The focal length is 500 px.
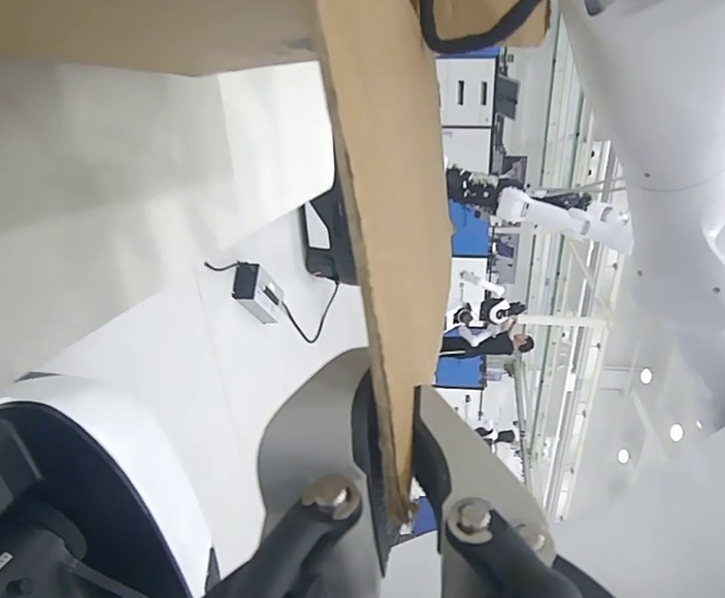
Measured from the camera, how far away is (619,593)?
36.1 cm

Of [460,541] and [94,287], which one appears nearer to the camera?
[460,541]

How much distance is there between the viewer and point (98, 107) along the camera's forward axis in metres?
0.307

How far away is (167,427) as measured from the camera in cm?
136.0

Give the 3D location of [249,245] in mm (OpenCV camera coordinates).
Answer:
(-405, -186, 1877)

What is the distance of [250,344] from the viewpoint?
188.5cm

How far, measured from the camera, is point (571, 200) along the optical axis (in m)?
2.231

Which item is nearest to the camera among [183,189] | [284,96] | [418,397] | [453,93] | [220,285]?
[418,397]

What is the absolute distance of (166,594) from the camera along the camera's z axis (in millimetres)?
762

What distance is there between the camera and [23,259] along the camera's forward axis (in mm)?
253

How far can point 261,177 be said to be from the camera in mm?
525

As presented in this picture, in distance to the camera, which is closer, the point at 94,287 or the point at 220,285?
the point at 94,287

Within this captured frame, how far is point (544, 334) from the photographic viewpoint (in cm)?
687.4

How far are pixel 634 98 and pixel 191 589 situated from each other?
90.8 cm

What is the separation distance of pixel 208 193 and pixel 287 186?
0.578 feet

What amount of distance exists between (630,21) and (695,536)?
14.89 inches

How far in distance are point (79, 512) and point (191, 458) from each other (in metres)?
0.819

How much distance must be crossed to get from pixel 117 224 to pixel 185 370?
1.214m

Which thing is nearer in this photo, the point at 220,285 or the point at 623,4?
the point at 623,4

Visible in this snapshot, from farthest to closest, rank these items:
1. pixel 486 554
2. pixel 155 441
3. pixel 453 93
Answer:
pixel 453 93
pixel 155 441
pixel 486 554

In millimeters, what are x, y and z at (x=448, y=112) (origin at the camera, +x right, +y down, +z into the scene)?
(510, -1086, 3087)

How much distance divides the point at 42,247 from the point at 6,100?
66 mm

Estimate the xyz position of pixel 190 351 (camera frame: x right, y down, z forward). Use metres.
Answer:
(-0.499, 0.153, 1.470)
